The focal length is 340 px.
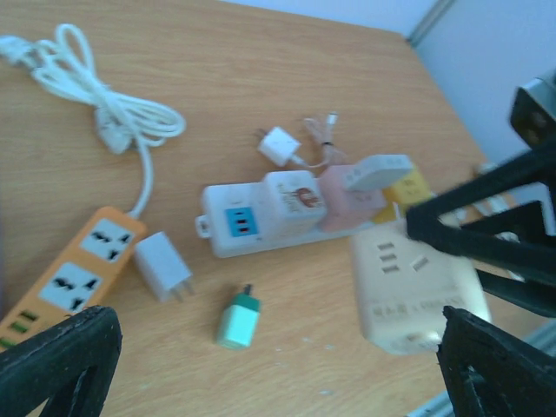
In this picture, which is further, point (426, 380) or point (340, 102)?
point (340, 102)

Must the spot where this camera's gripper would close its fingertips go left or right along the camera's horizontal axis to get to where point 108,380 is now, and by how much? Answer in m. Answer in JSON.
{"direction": "left", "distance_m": 0.046}

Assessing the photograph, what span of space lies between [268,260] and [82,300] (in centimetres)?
19.4

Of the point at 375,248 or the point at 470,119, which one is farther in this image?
the point at 470,119

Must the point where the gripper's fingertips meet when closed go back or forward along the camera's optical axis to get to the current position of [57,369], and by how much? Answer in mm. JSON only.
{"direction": "back", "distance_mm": 24}

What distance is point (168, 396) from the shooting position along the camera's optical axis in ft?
0.97

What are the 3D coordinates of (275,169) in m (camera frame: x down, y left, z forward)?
(-0.050, -0.001, 0.469)

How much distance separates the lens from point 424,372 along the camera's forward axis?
1.337ft

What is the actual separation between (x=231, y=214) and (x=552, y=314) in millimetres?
279

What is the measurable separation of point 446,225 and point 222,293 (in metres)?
0.26

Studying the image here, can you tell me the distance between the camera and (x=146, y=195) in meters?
0.37

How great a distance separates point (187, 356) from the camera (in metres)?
0.32

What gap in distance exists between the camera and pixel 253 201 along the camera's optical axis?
14.90 inches

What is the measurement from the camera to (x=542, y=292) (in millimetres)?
186

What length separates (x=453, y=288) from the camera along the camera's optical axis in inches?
5.76

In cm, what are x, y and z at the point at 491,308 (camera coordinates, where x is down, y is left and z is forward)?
(15.4, -32.4, 50.5)

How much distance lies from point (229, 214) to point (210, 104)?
0.630 feet

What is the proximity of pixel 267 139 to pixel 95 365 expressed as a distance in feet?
1.29

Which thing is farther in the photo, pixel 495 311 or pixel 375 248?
pixel 495 311

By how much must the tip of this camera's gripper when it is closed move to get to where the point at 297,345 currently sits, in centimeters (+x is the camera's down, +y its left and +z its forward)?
(11.5, -2.3, 26.8)

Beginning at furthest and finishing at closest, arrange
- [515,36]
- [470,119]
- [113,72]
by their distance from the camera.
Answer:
1. [470,119]
2. [515,36]
3. [113,72]

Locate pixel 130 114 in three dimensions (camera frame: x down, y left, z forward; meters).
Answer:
(-0.108, 0.169, 0.397)

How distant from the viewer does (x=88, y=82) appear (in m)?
0.38

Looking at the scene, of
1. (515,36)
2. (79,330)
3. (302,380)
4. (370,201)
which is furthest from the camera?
(515,36)

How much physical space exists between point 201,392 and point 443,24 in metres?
0.93

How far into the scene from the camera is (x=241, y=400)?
31.7 centimetres

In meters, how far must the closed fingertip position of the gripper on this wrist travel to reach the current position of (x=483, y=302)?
0.10
